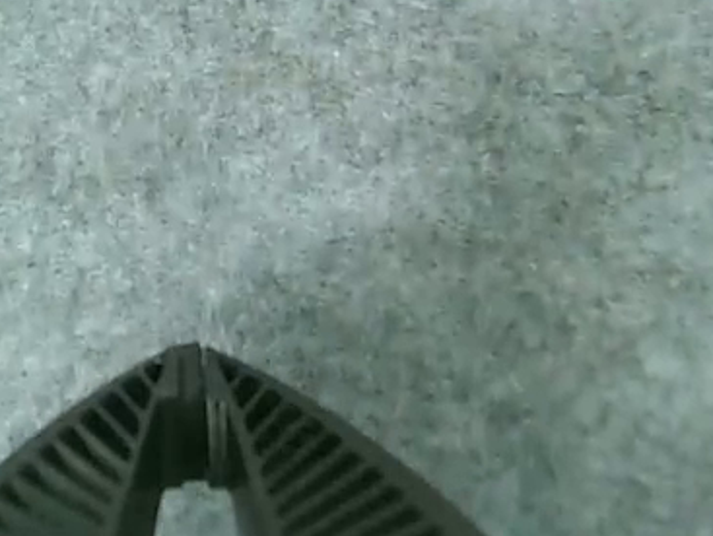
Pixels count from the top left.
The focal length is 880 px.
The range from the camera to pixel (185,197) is one hundred seventy-one millimetres.
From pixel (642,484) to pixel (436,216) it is fifty-eight millimetres.
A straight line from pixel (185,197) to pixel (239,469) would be seventy-six millimetres long.
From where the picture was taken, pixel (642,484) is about one hundred fifty-seven millimetres away.
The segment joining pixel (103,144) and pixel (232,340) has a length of forty-nine millimetres.
